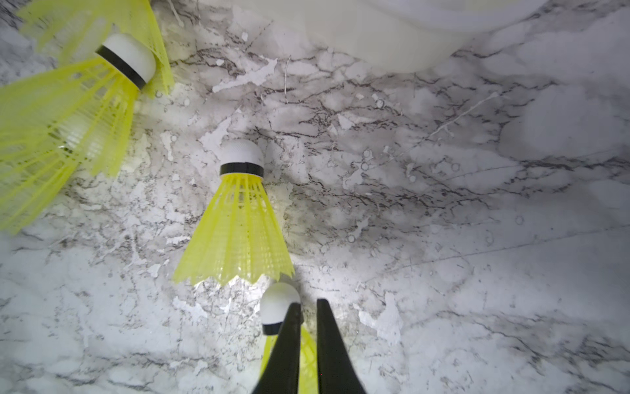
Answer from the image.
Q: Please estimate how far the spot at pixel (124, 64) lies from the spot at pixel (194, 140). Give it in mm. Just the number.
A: 53
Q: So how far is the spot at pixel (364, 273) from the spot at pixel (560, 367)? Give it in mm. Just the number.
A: 145
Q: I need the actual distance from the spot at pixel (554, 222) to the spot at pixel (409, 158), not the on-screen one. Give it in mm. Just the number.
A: 105
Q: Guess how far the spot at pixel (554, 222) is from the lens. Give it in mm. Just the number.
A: 148
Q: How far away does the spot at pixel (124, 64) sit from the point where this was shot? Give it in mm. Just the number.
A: 131
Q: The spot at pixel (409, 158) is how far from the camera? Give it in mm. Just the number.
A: 151
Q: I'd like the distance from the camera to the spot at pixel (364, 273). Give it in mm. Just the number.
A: 154
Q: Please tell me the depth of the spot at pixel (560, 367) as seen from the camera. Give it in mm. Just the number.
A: 150
